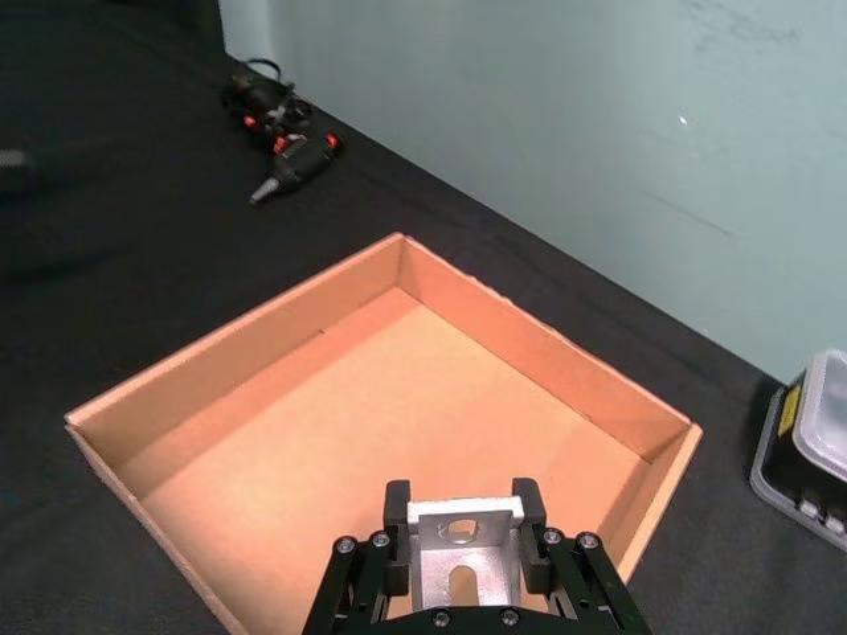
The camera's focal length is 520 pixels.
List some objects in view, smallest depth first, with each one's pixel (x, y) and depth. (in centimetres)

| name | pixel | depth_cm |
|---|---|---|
| open cardboard box | [278, 434] | 25.5 |
| black electric screwdriver | [298, 158] | 40.5 |

